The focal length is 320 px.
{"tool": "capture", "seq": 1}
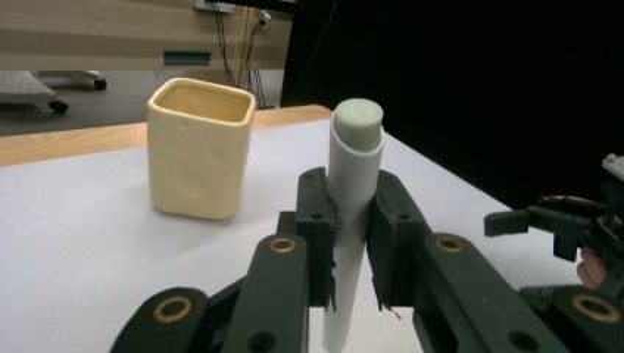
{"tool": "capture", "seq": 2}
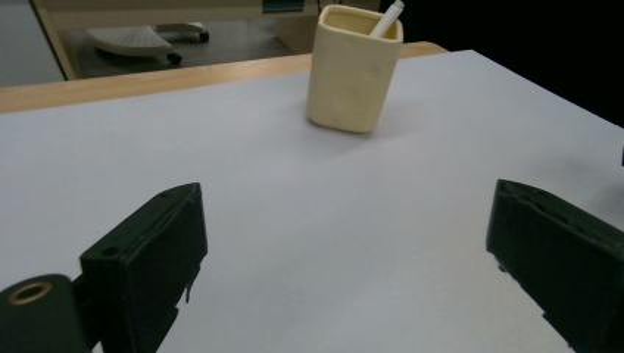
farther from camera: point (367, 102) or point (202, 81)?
Point (202, 81)
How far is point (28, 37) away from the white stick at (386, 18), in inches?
50.7 in
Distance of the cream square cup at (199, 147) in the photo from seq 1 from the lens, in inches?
10.2 in
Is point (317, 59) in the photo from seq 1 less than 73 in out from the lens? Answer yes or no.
Yes
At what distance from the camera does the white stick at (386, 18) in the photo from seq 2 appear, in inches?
13.0 in
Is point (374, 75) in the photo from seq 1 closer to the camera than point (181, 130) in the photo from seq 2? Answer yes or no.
No
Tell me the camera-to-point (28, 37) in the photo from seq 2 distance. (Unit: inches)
41.6 in
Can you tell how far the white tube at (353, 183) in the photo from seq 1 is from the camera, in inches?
3.4 in
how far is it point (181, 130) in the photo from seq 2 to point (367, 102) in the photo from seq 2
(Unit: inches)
7.6 in
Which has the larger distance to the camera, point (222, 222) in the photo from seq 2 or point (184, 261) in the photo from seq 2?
Point (222, 222) in the photo from seq 2
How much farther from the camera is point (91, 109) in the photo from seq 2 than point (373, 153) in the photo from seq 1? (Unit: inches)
10.1 in
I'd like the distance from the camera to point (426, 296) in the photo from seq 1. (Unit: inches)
2.8 in
